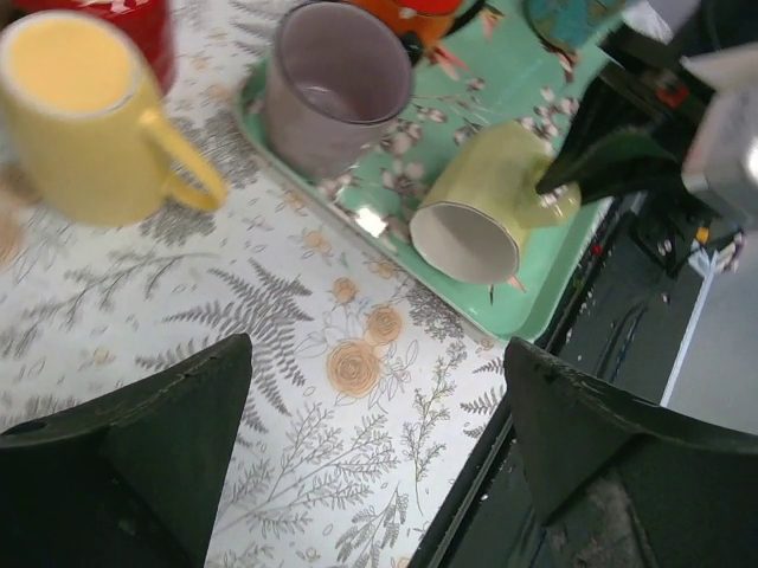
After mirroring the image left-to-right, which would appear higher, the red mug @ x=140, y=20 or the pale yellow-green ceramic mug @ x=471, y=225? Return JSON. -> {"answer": "the red mug"}
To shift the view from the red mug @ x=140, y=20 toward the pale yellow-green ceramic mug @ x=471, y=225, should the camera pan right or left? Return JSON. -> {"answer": "right"}
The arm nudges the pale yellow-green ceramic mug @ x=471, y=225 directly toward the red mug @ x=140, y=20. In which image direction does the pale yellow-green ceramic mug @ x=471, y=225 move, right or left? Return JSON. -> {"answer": "left"}
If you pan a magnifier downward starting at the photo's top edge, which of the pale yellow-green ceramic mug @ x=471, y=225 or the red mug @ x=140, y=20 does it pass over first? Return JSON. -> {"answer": "the red mug"}
